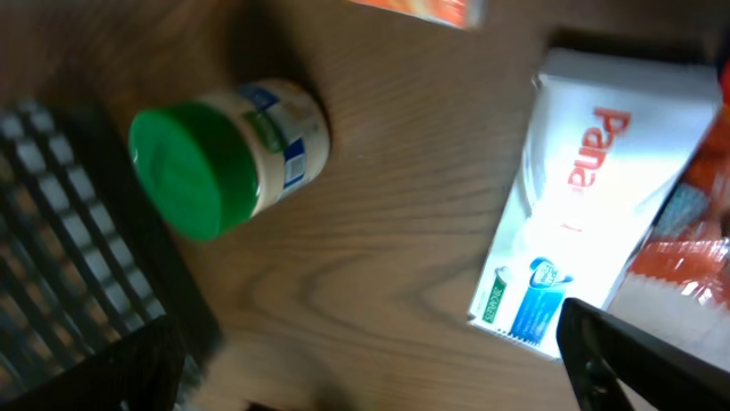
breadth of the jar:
0.062 m
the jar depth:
0.163 m
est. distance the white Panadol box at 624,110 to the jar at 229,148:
0.149 m
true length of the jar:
0.100 m
